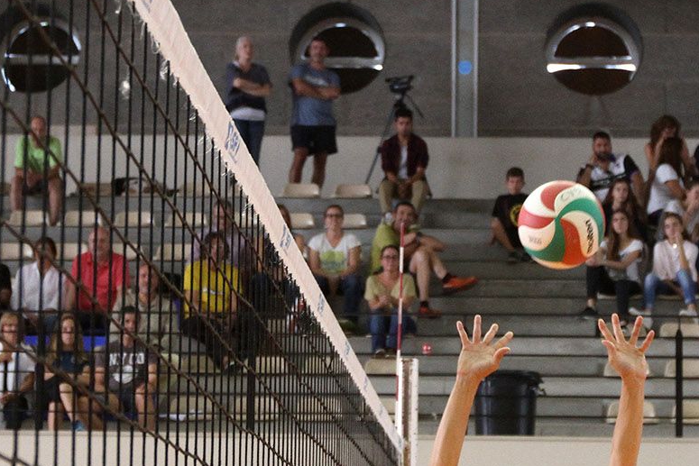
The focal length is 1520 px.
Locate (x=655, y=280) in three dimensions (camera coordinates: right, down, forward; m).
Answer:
(2.98, 0.46, 14.63)

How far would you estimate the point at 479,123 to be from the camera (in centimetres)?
1914

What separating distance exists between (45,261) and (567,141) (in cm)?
1459

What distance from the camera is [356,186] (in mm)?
17242

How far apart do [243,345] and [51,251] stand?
7.80 m

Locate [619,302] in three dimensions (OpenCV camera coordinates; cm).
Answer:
(259, 66, 1444)

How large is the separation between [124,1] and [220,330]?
183 cm

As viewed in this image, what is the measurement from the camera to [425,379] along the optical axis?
1389 centimetres

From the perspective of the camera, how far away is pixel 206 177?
426 cm

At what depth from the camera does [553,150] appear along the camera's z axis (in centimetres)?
1837

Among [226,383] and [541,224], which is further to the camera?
[541,224]

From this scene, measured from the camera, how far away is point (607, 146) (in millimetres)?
16567

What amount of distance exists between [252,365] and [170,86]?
4.43 feet

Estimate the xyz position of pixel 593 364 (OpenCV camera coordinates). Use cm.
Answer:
(237, 127, 1454)

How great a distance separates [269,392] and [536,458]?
26.2ft

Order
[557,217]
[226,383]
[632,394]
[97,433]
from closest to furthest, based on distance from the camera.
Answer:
[226,383] → [632,394] → [557,217] → [97,433]

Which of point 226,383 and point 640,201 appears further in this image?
point 640,201

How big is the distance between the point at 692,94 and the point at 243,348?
31.0ft

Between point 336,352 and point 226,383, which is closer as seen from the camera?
point 226,383

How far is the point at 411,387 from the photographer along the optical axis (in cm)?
776

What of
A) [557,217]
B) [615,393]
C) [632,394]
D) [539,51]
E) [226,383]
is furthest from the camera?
[539,51]

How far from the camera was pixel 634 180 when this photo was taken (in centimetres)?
1643

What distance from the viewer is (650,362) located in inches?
569
